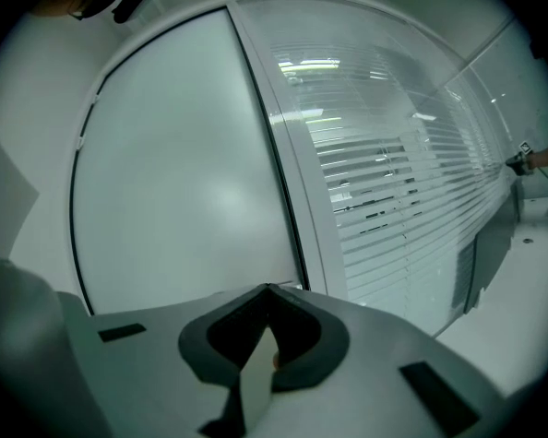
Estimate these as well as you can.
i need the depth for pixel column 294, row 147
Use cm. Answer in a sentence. In camera coordinates, pixel column 294, row 147 has a depth of 19.3 centimeters.
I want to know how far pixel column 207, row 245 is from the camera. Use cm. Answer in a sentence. From the viewpoint of this photo, pixel column 207, row 245 is 23.2 centimeters away.
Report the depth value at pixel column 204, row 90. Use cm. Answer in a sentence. Pixel column 204, row 90 lies at roughly 22.6 centimeters from the camera.
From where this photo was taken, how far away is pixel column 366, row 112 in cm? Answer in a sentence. Pixel column 366, row 112 lies at roughly 20.0 centimeters from the camera.
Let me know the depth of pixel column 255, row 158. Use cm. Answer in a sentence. From the lens, pixel column 255, row 158 is about 22.6 centimeters away.
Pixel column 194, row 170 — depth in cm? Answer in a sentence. In this image, the depth of pixel column 194, row 170 is roughly 23.0 centimeters.
